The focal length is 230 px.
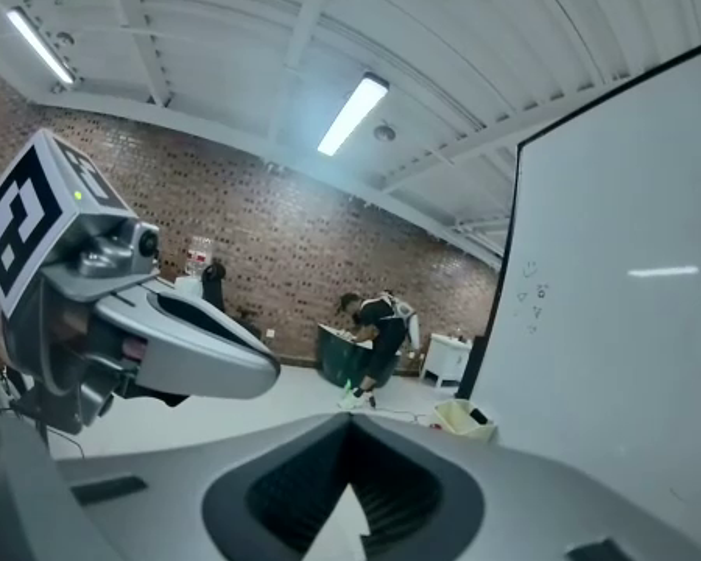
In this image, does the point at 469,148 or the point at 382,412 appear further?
the point at 382,412

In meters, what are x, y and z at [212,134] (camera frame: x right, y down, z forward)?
(-1.711, -1.822, 2.445)

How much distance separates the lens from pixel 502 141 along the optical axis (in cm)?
170.5

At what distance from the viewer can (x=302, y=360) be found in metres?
3.069

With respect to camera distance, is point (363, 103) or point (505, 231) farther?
point (505, 231)

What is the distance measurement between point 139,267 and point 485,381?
2.097 ft

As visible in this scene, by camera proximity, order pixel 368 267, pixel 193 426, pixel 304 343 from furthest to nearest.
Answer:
pixel 368 267
pixel 304 343
pixel 193 426

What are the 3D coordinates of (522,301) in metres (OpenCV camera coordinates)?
(0.385, 0.044, 0.455)

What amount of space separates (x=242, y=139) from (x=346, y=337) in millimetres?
2835

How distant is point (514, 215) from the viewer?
539mm

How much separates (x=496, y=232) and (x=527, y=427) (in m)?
4.134

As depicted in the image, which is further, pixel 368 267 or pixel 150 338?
pixel 368 267

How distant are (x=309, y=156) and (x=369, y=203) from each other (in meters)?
1.075

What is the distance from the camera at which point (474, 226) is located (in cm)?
357.8

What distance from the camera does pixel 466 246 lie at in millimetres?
4197

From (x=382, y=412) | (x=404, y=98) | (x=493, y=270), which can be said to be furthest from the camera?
(x=493, y=270)

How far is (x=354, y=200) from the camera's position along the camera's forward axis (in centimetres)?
327.2

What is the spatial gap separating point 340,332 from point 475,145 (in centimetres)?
266.6

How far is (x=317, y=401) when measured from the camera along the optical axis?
7.405ft

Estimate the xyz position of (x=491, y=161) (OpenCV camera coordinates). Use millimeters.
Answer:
(1578, -1360, 2267)

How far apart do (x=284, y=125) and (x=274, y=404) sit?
308.2 cm

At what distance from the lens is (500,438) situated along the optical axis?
38.2 cm

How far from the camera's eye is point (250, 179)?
2.687m
